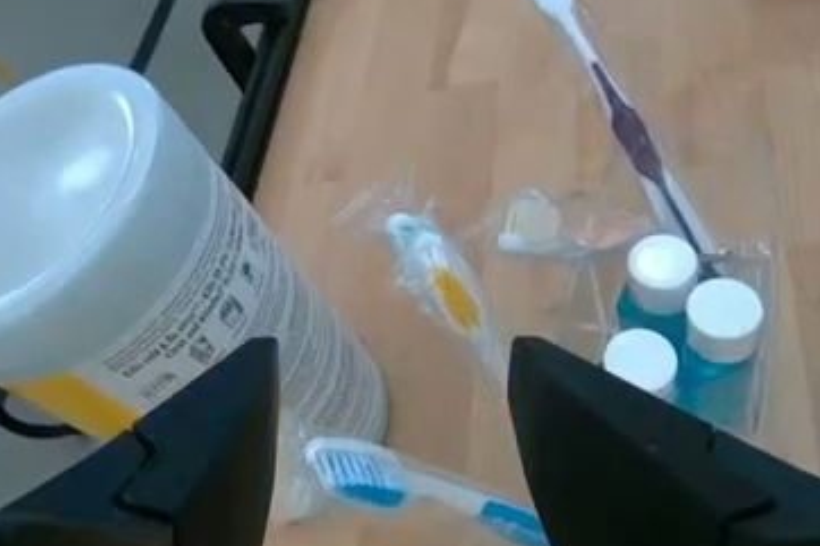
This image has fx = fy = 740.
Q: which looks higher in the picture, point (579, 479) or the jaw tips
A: the jaw tips
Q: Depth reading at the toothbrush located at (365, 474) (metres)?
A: 0.188
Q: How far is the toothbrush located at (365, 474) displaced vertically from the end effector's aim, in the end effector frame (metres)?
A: down by 0.067
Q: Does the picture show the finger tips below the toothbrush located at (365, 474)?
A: no
